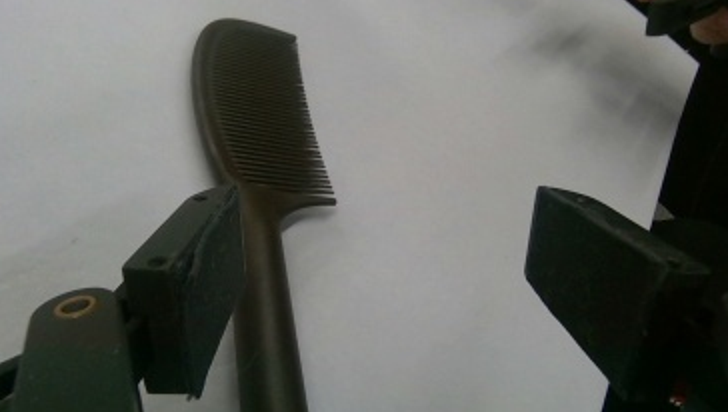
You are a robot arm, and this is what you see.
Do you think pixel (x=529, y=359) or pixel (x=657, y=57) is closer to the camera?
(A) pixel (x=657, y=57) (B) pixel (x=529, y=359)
(B) pixel (x=529, y=359)
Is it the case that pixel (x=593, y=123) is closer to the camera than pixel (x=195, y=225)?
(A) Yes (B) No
(B) No
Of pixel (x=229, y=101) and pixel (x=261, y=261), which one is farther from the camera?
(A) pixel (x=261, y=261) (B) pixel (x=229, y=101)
(B) pixel (x=229, y=101)
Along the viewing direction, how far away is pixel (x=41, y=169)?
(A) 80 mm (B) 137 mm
(B) 137 mm
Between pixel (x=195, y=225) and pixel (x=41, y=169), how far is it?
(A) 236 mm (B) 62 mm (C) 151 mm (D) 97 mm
(D) 97 mm
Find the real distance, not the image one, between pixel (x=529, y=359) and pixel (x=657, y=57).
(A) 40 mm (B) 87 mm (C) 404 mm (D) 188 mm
(C) 404 mm
